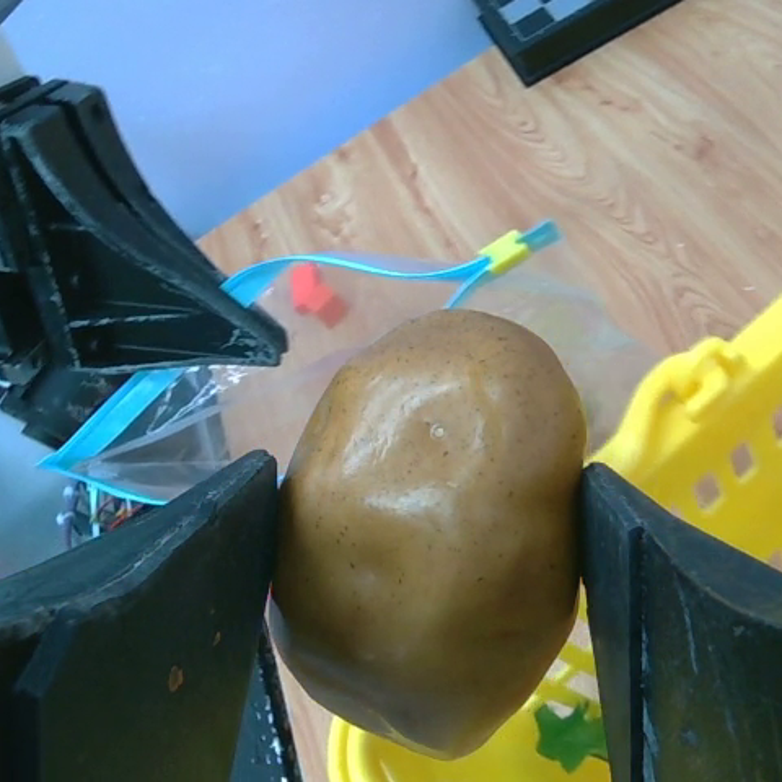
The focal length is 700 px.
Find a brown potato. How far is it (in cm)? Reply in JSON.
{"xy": [426, 569], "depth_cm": 11.9}
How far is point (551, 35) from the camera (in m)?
0.649
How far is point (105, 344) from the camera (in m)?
0.281
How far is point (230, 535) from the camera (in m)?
0.117
